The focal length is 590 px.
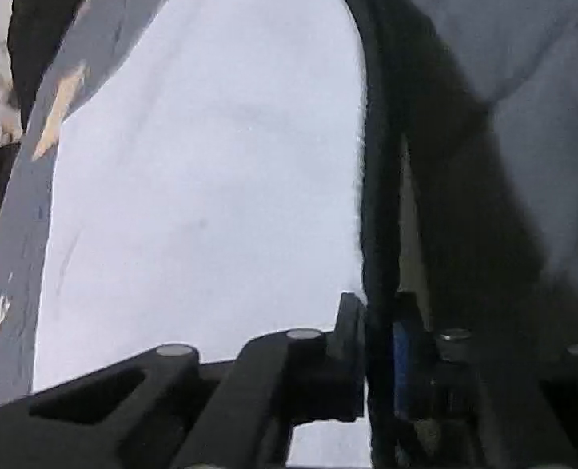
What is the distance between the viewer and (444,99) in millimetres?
230

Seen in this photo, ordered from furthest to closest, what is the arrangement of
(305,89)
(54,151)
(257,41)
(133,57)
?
(54,151), (133,57), (257,41), (305,89)

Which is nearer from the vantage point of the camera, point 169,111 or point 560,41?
point 560,41

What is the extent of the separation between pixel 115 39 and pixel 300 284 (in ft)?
2.514

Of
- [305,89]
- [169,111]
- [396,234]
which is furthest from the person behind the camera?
[169,111]

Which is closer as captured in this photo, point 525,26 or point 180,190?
point 525,26

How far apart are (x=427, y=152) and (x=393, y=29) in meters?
0.080

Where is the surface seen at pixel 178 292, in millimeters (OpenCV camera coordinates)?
(-64, 34, 340)

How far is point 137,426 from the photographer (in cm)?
7.2

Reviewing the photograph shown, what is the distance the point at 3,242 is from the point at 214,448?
108.3 centimetres

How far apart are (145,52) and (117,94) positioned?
0.058 metres

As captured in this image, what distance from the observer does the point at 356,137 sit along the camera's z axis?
25.9 cm

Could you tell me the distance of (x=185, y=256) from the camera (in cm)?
34.9

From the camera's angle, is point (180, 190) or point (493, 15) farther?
point (180, 190)

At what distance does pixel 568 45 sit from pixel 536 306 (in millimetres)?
95

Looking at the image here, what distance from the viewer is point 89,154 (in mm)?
617

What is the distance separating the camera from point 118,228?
461 mm

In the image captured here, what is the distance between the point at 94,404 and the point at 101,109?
62.5 cm

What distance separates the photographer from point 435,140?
0.227 meters

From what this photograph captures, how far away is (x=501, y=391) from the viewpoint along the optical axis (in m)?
0.077

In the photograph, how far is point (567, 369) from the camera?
0.267 feet

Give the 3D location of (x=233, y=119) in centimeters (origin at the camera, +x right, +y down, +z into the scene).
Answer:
(-3.6, -7.1, 36.6)

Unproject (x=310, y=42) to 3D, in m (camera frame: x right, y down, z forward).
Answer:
(0.011, -0.107, 0.321)
